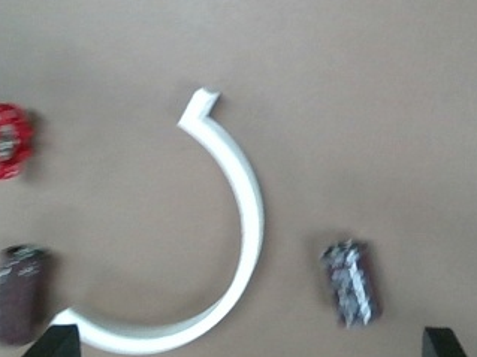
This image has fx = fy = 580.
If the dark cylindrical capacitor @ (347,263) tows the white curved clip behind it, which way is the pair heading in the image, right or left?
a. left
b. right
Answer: b
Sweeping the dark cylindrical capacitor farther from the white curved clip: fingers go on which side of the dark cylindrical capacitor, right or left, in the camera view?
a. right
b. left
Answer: b
